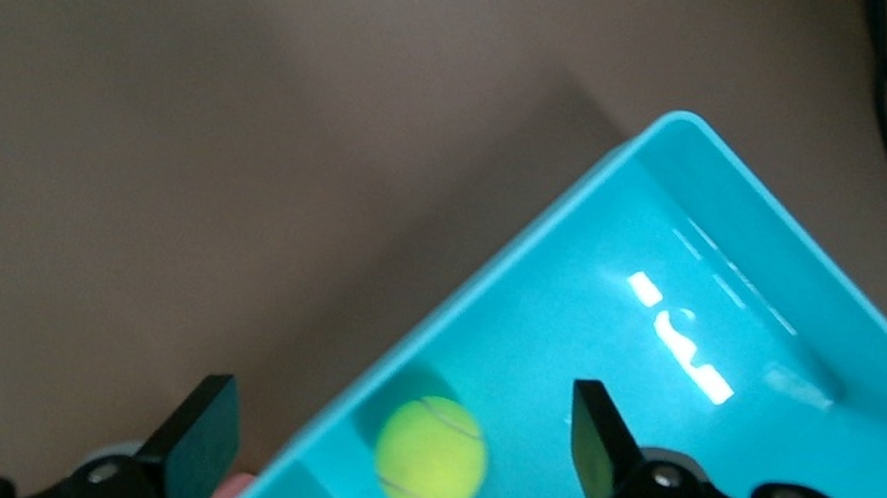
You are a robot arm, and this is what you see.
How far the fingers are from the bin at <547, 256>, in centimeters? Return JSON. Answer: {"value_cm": 20.6}
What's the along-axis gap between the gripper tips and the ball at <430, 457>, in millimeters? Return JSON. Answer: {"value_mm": 145}
